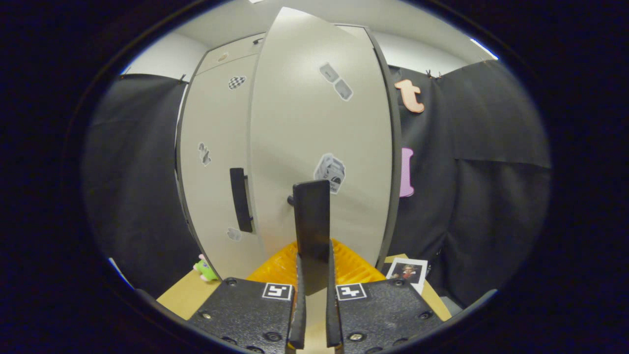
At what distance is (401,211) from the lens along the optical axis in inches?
32.41

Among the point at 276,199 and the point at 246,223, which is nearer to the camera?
the point at 276,199

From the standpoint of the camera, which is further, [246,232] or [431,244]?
[431,244]

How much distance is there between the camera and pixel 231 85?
0.866ft

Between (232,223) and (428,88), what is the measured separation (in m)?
1.380

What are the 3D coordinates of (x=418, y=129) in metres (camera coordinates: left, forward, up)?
(-0.634, 0.764, 0.355)

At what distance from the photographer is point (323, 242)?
5.07 inches

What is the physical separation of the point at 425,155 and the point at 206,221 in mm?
1094

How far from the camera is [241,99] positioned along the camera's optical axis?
269 mm

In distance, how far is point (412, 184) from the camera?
80.3 centimetres

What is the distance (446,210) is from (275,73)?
4.018 ft

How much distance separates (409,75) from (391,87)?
0.935m

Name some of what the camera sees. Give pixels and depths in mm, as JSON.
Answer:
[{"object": "small photo card", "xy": [408, 270], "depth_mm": 483}]

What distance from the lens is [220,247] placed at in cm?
34.0

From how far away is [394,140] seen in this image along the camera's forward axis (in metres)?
0.261

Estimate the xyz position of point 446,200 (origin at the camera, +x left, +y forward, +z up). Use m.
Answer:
(-0.900, 0.789, -0.152)

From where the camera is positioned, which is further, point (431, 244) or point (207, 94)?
point (431, 244)

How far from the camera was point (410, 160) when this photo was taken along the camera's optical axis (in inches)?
31.06
